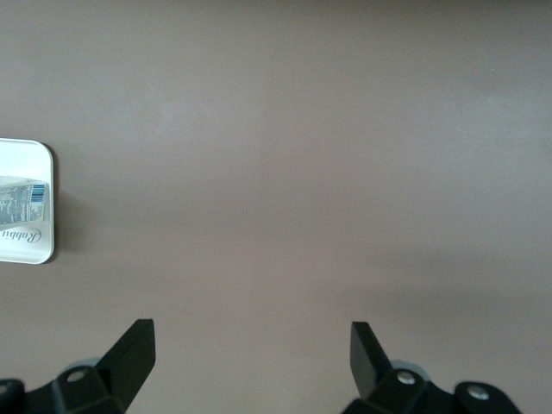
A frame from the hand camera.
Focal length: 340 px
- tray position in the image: (24, 159)
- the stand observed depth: not in the image
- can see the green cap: no
